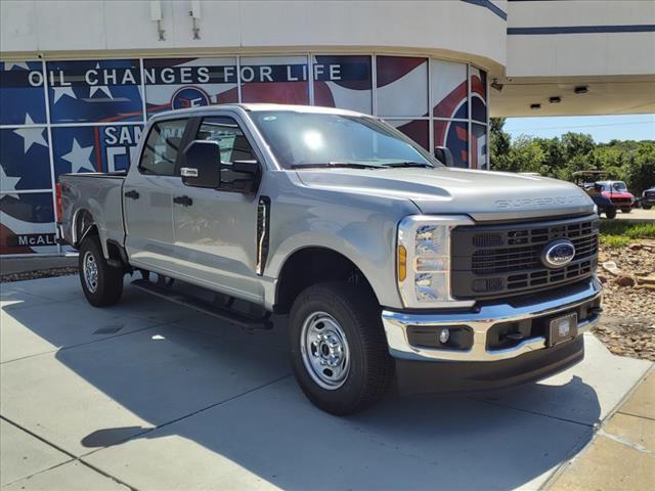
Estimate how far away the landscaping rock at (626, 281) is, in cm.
787.9
